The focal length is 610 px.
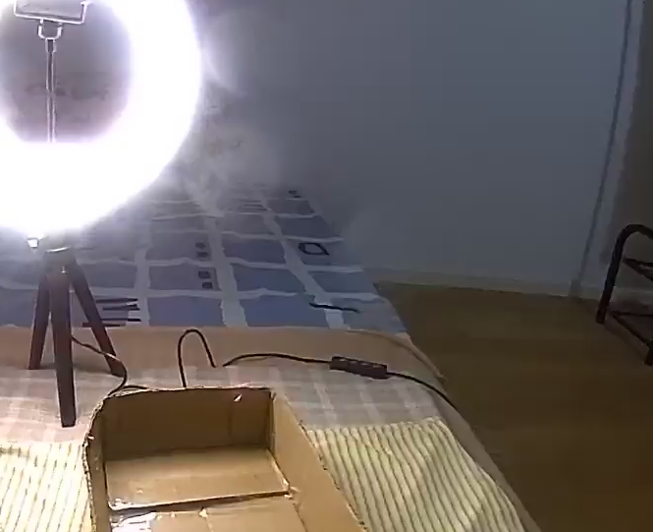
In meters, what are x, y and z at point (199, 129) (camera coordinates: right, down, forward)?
(-0.268, -0.304, 1.285)

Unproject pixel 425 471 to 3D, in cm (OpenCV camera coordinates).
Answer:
(9.8, 19.0, 54.5)

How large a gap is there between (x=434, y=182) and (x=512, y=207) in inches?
12.65

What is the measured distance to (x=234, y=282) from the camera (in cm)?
102.4

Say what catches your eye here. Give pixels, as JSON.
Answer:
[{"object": "cable", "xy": [301, 362]}]

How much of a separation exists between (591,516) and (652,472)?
0.932 feet

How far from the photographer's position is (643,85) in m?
2.03

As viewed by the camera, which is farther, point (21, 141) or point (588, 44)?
point (588, 44)

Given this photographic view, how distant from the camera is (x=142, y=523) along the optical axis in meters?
0.43

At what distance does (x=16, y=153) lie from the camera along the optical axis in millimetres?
513

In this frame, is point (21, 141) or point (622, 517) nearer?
point (21, 141)

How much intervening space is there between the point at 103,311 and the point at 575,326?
1626 millimetres

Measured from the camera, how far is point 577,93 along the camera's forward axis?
1997mm

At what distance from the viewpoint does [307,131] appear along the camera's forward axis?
72.89 inches

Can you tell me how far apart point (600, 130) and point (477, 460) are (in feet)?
6.00

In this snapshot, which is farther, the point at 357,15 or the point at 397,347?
the point at 357,15

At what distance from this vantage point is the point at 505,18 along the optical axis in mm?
1853

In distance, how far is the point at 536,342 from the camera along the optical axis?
178.4 cm
